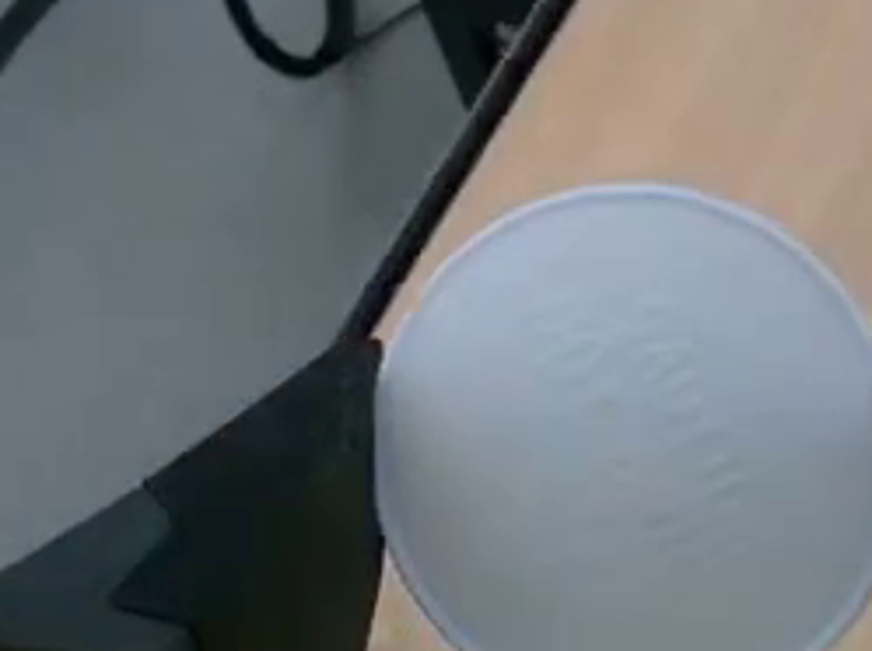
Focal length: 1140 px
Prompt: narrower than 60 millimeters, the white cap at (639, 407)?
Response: Yep

